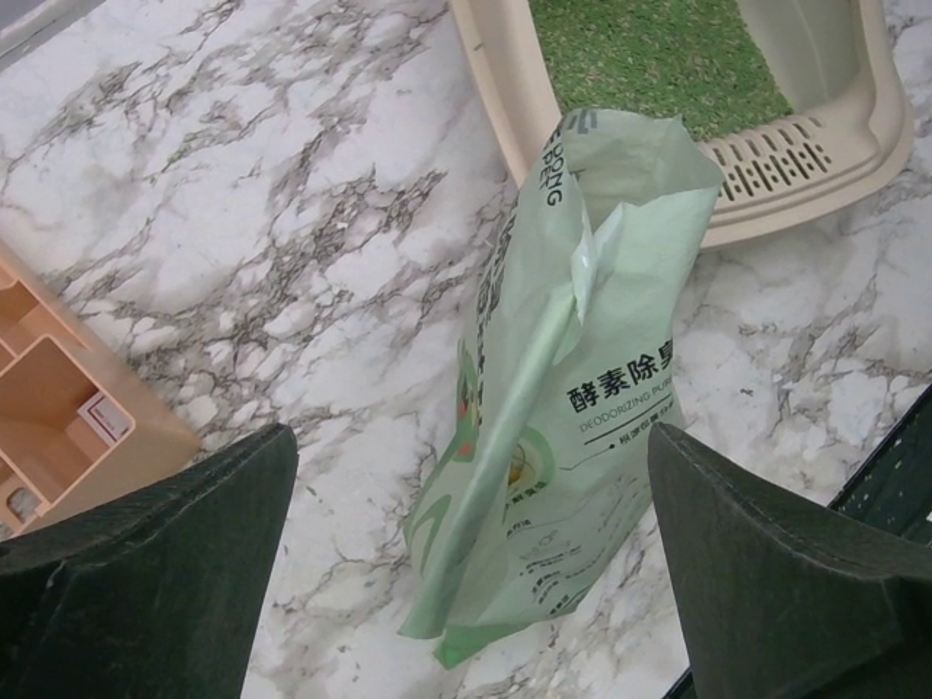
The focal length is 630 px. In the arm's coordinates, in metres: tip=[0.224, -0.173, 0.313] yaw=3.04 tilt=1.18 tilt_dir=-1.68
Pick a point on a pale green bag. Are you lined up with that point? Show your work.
Pale green bag: pixel (532, 503)
Going straight down, the gripper lands at: (475, 476)
Error right in the image ≈ 0.024 m
Error up in the image ≈ -0.005 m
Image right, in the arm's axes = (cos(yaw), sin(yaw)) = (cos(3.04), sin(3.04)) = (-0.995, 0.101)
Image up, in the arm's axes = (-sin(yaw), cos(yaw)) = (-0.101, -0.995)
Move = error right × image right + error up × image up = 0.024 × (-0.995, 0.101) + (-0.005) × (-0.101, -0.995) = (-0.023, 0.007) m
New position = tip + move = (0.224, -0.173) + (-0.023, 0.007) = (0.201, -0.166) m
Length of the move = √((-0.023)² + 0.007²) = 0.024 m
Lined up (within 0.02 m)? 0.024 ≥ 0.02, so no
